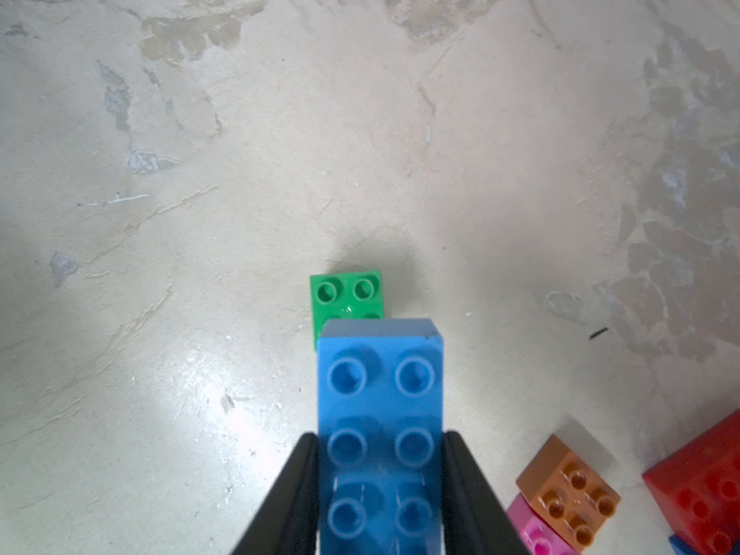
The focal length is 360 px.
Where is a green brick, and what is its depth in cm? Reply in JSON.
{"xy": [347, 291], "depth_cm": 17.5}
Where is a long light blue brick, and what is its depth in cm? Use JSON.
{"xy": [381, 380], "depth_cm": 9.1}
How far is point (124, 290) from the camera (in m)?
0.20
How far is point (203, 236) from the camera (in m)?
0.20
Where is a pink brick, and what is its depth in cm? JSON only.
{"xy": [541, 544], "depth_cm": 17.0}
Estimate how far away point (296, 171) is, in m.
0.20
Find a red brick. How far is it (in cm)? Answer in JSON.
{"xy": [729, 481], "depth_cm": 16.9}
